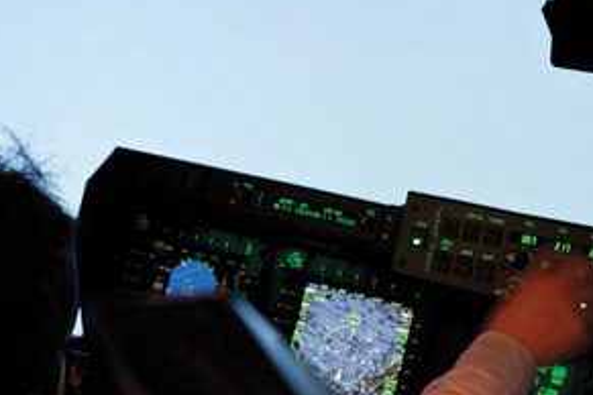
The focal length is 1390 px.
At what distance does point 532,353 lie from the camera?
66.4 inches

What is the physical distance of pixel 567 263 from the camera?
2.06m

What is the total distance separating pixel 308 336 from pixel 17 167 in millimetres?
1123

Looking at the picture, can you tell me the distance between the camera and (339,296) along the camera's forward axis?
2311mm

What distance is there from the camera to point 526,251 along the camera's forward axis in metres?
2.11

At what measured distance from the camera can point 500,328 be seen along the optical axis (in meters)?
1.70

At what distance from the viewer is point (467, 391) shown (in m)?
1.50

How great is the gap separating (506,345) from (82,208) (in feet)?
3.73

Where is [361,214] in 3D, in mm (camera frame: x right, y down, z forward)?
(104, 27, 2285)

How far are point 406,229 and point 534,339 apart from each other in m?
0.54

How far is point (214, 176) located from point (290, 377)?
1722 mm

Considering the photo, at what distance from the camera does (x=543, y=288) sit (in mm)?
1845

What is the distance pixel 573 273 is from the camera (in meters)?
2.04

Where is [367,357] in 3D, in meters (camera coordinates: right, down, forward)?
(0.11, 0.25, 2.27)

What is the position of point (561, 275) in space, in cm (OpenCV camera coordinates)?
(37, 11, 203)

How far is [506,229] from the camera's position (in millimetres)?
2140

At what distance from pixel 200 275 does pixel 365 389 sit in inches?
13.7
